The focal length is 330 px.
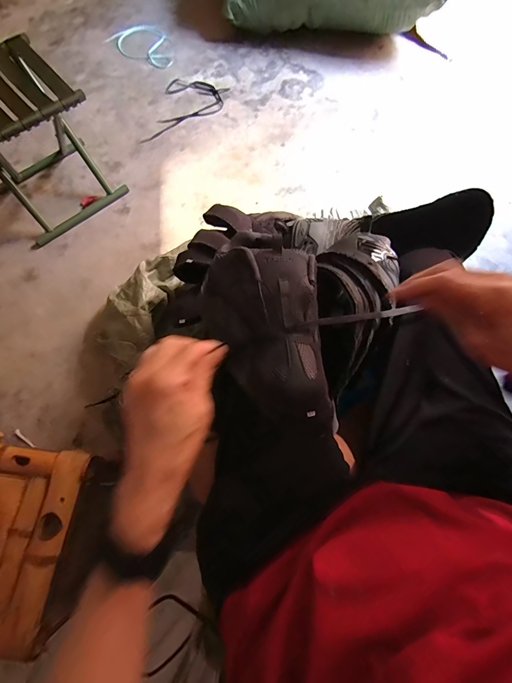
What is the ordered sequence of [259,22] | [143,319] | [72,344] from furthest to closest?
[259,22] → [72,344] → [143,319]

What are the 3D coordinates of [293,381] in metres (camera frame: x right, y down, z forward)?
(0.038, 0.041, 0.337)

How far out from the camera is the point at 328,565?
0.859ft

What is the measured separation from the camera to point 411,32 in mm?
1246

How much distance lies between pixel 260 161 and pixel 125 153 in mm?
449

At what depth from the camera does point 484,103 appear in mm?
1106

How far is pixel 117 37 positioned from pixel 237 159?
0.712 metres

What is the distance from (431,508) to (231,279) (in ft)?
0.993

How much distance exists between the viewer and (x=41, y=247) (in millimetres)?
958

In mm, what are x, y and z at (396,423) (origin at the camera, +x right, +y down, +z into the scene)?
(177, 104, 415)

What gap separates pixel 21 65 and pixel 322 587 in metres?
1.134

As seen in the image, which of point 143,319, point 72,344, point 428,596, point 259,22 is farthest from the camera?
point 259,22

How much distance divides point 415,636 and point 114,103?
1483 millimetres

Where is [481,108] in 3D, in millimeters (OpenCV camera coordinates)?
(756, -783, 1108)

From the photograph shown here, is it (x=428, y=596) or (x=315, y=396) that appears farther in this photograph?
(x=315, y=396)

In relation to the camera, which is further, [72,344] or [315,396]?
[72,344]

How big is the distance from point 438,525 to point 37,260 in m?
1.095

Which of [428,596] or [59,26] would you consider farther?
[59,26]

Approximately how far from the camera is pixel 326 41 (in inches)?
50.14

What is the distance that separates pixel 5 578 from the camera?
1.533 ft

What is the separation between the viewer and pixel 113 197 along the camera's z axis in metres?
1.000

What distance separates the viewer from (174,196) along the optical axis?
99.6 centimetres

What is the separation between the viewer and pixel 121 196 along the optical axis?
1010mm
